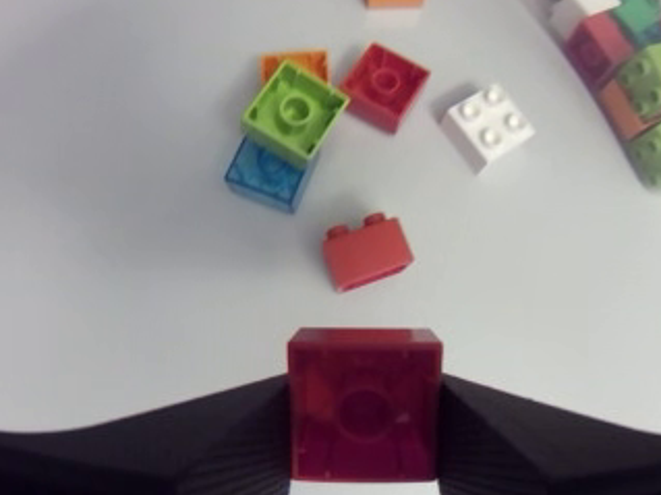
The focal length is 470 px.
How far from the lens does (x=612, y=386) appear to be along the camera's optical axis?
199 millimetres

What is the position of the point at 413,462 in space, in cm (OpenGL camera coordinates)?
(1.7, -4.6, -9.1)

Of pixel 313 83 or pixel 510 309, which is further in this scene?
pixel 510 309

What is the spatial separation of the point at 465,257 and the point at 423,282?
2.3 cm

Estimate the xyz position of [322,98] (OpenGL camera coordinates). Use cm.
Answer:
(-0.4, 6.2, -18.9)

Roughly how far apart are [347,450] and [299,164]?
0.125 m

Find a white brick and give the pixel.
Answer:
[487,125]

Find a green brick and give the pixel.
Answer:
(297, 110)

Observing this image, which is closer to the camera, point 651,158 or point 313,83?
point 313,83

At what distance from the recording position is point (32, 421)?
0.196 metres

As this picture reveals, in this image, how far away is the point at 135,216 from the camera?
216 millimetres

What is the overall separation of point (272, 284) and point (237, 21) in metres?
0.147

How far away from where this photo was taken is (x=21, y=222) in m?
0.216

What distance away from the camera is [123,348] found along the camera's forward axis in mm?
204

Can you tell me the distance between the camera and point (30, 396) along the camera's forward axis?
7.82 inches

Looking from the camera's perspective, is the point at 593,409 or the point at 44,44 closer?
the point at 593,409

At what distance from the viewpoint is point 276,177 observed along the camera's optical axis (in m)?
0.200

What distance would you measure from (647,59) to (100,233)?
0.277 m

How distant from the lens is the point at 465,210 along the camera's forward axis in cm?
21.7

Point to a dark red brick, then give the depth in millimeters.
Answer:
(365,402), 92 millimeters
